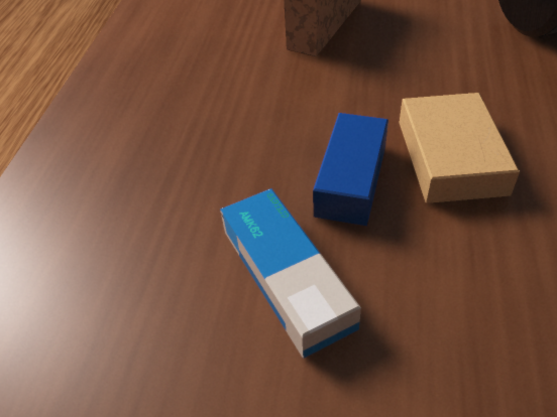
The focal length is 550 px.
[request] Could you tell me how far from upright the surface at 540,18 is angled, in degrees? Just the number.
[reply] 0
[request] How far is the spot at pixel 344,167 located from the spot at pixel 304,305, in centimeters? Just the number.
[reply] 7.1
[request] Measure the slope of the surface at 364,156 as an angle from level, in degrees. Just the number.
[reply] 0
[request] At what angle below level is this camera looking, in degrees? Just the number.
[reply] 47
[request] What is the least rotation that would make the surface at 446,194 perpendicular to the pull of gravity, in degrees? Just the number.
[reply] 90
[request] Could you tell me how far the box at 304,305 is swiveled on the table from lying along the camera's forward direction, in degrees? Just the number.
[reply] 24
